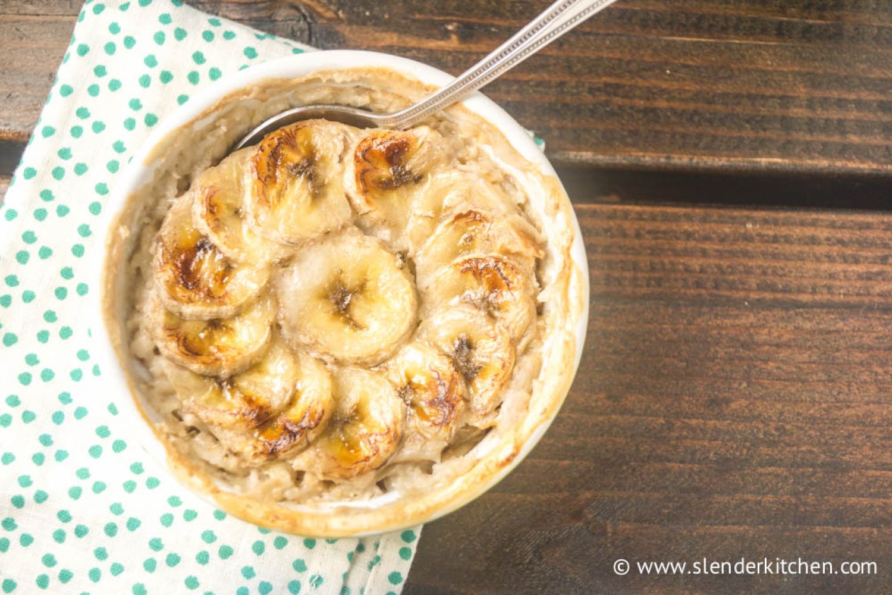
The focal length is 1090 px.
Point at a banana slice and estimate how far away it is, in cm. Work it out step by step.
Position in the image: (347, 300)
Opposite edges: (276, 285), (415, 312)
Apparent size = √((415 - 276)² + (312 - 285)²) = 142 px
Actual size ≈ 3.2 cm
Depth = focal length × actual size / apparent size = 1090 × 3.2 / 142 = 24.6 cm
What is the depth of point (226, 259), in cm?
24.4
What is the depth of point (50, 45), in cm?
29.1
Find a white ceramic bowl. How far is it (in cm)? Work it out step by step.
Position in the image: (289, 71)
Opposite edges: (96, 278), (560, 185)
Apparent size = √((560 - 96)² + (278 - 185)²) = 473 px
Actual size ≈ 10.7 cm
Depth = focal length × actual size / apparent size = 1090 × 10.7 / 473 = 24.7 cm
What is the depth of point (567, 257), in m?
0.25
